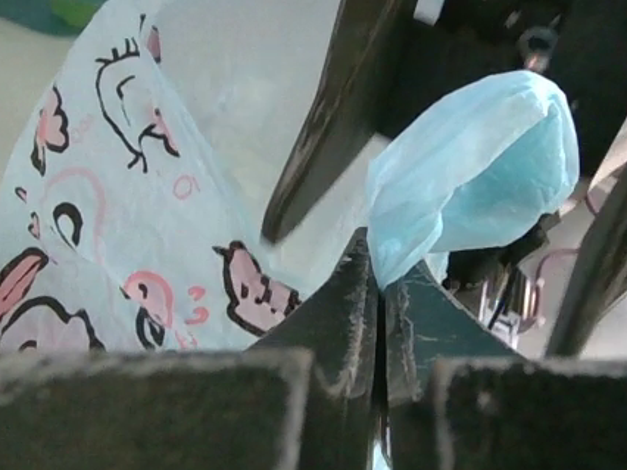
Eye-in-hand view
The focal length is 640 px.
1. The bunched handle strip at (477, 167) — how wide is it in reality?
~3.9 centimeters
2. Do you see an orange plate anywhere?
nope
